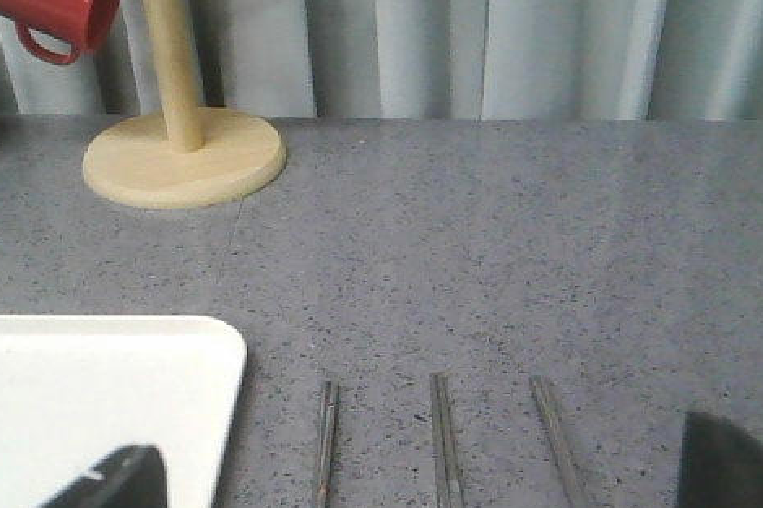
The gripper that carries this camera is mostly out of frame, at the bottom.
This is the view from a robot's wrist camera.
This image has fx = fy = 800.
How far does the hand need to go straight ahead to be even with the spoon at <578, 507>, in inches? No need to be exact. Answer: 8in
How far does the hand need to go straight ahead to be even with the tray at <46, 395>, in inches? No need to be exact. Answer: 10in
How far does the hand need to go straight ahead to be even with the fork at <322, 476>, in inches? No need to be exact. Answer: 8in
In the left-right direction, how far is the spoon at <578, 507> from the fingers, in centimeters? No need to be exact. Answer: Right by 7cm
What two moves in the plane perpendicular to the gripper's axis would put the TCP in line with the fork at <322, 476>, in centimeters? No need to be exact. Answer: Left by 5cm, then down by 14cm
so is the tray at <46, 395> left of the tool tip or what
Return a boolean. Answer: True
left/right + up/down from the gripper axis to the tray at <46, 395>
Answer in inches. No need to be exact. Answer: Left by 8in, then down by 5in
